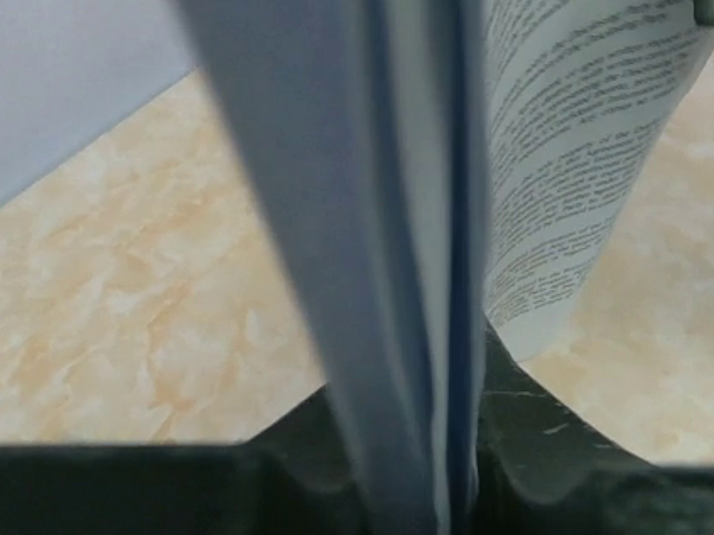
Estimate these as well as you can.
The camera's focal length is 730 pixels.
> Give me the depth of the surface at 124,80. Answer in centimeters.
approximately 45.4 cm
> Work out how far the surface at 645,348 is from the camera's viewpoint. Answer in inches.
approximately 12.5 in
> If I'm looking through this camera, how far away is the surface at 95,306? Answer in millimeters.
approximately 364 mm
